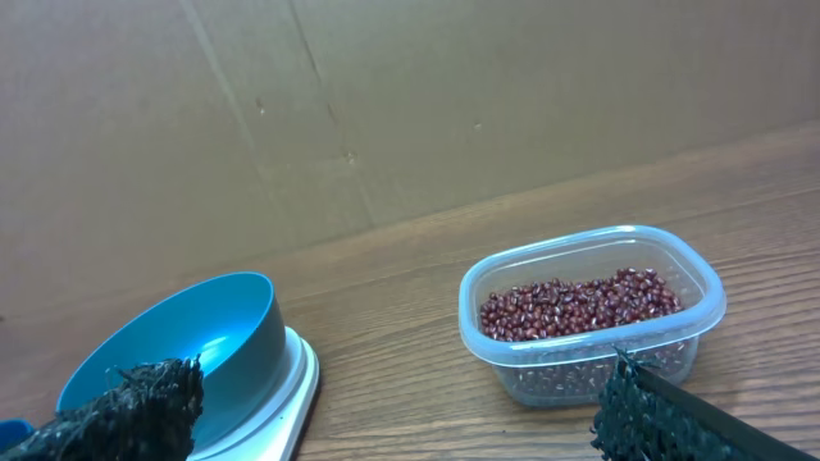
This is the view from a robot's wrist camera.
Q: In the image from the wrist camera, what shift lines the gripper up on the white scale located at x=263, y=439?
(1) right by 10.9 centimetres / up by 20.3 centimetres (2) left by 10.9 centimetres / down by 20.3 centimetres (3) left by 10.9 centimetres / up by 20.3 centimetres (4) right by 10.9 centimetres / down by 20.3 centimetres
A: (2)
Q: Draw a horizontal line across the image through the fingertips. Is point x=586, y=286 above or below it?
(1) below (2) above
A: (2)
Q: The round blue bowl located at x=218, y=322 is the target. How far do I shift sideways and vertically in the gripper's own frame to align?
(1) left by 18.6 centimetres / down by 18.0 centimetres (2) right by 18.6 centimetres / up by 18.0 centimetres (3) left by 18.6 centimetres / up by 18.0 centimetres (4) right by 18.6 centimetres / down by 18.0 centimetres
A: (1)
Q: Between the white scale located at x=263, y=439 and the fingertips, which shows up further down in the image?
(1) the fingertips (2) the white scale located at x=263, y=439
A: (2)
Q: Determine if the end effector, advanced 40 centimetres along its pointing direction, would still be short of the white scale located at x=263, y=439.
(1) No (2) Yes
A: (1)
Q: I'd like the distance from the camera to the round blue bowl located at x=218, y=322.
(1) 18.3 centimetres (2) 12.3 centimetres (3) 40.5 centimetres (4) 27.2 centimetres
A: (3)
